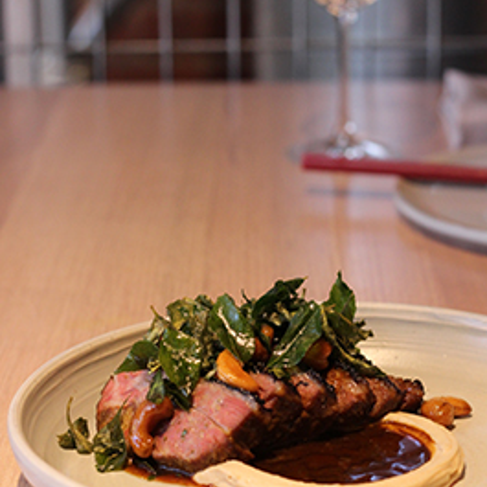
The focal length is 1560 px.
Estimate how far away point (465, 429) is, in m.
0.659
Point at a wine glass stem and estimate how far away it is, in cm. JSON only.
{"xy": [344, 72], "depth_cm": 129.8}
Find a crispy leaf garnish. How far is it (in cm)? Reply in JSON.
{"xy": [76, 432], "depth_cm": 63.2}
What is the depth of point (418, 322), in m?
0.744
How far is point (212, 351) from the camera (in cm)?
64.9
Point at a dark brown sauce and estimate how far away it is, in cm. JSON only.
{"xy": [339, 456], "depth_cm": 62.3}
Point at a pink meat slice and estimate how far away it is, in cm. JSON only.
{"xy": [210, 429], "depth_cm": 61.3}
